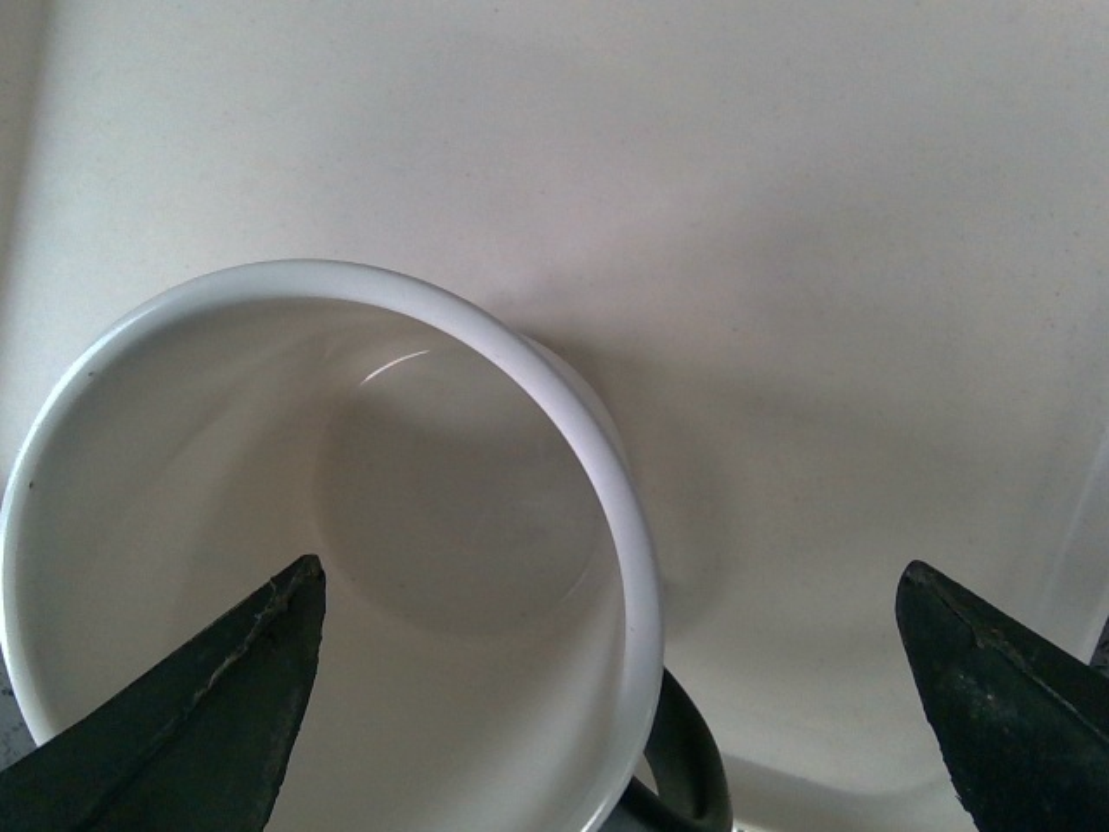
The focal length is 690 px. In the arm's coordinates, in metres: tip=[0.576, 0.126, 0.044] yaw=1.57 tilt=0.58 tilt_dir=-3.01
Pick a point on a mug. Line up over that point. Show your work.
Mug: at (444, 663)
Going straight down, the gripper lands at: (609, 579)
Error right in the picture ~ -0.039 m
Error up in the picture ~ -0.033 m
Picture right, in the arm's axes = (cos(yaw), sin(yaw)) = (cos(1.57), sin(1.57)) = (0.001, 1.000)
Picture up, in the arm's axes = (-sin(yaw), cos(yaw)) = (-1.000, 0.001)
Move = error right * picture right + error up * picture up = -0.039 * (0.001, 1.000) + (-0.033) * (-1.000, 0.001) = (0.033, -0.039) m
Target = tip + move = (0.576, 0.126) + (0.033, -0.039) = (0.609, 0.087) m
Distance to move = sqrt(0.033**2 + (-0.039)**2) = 0.051 m
Lined up before moving (within 0.02 m)? 0.051 >= 0.02, so no
